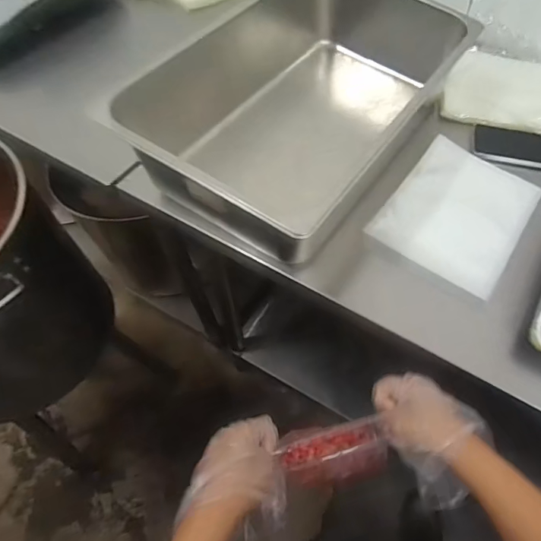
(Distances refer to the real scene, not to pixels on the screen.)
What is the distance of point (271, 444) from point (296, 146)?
456mm

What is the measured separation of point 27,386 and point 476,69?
3.672 feet

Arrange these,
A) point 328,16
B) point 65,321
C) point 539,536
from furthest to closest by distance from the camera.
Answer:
point 65,321, point 328,16, point 539,536

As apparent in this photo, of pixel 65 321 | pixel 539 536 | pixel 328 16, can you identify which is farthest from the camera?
pixel 65 321

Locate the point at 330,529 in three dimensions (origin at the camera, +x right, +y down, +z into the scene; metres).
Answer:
(0.167, 0.659, 1.135)

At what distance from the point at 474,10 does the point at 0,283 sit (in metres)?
0.92

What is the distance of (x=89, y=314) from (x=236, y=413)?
54.3 centimetres

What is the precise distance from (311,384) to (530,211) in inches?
31.14

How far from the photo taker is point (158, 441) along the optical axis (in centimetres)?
137.1

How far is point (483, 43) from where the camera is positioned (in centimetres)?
78.1

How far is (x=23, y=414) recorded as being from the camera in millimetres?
1096

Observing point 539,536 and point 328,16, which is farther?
point 328,16

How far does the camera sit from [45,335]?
1042mm

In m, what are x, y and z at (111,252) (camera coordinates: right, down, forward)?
(-0.416, -0.051, 1.370)

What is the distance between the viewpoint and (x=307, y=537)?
1.15 metres

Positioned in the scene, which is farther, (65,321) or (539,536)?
(65,321)

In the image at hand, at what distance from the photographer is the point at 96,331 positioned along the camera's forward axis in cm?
109.9

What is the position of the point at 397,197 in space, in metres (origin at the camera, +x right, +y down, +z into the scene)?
(0.201, -0.111, 0.653)

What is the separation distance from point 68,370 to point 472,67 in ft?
3.49

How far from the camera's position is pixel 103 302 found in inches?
42.11

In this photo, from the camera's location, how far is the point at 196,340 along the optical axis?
1447mm

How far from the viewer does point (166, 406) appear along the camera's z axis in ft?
4.61
